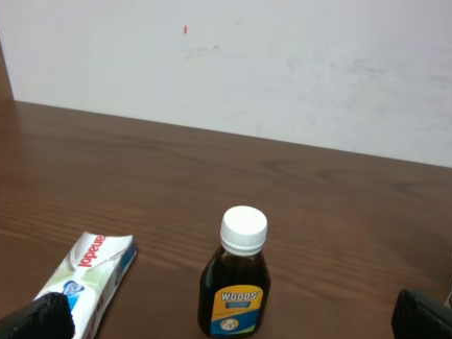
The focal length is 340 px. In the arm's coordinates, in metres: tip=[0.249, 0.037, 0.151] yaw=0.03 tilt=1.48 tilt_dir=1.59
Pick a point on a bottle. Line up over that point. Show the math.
Bottle: pixel (235, 282)
Spot straight below the gripper: below the image
Error right in the image ≈ 0.018 m
Error up in the image ≈ 0.101 m
Image right, in the arm's axes = (cos(yaw), sin(yaw)) = (cos(0.03), sin(0.03)) = (1.000, 0.030)
Image up, in the arm's axes = (-sin(yaw), cos(yaw)) = (-0.030, 1.000)
Move = error right × image right + error up × image up = 0.018 × (1.000, 0.030) + 0.101 × (-0.030, 1.000) = (0.015, 0.102) m
New position = tip + move = (0.249, 0.037) + (0.015, 0.102) = (0.264, 0.139) m
Length of the move = √(0.015² + 0.102²) = 0.103 m
Lined up before the move (within 0.02 m)? 0.103 ≥ 0.02, so no
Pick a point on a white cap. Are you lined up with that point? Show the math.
White cap: pixel (244, 219)
Spot straight below the gripper: below the image
Error right in the image ≈ 0.018 m
Error up in the image ≈ 0.114 m
Image right, in the arm's axes = (cos(yaw), sin(yaw)) = (cos(0.03), sin(0.03)) = (1.000, 0.030)
Image up, in the arm's axes = (-sin(yaw), cos(yaw)) = (-0.030, 1.000)
Move = error right × image right + error up × image up = 0.018 × (1.000, 0.030) + 0.114 × (-0.030, 1.000) = (0.015, 0.115) m
New position = tip + move = (0.249, 0.037) + (0.015, 0.115) = (0.264, 0.152) m
Length of the move = √(0.015² + 0.115²) = 0.116 m
Lined up (within 0.02 m)? 0.116 ≥ 0.02, so no
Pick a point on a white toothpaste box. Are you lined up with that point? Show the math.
White toothpaste box: pixel (91, 270)
Spot straight below the gripper: below the image
Error right in the image ≈ -0.096 m
Error up in the image ≈ 0.137 m
Image right, in the arm's axes = (cos(yaw), sin(yaw)) = (cos(0.03), sin(0.03)) = (1.000, 0.030)
Image up, in the arm's axes = (-sin(yaw), cos(yaw)) = (-0.030, 1.000)
Move = error right × image right + error up × image up = -0.096 × (1.000, 0.030) + 0.137 × (-0.030, 1.000) = (-0.100, 0.134) m
New position = tip + move = (0.249, 0.037) + (-0.100, 0.134) = (0.149, 0.171) m
Length of the move = √((-0.100)² + 0.134²) = 0.167 m
Lined up (within 0.02 m)? 0.167 ≥ 0.02, so no
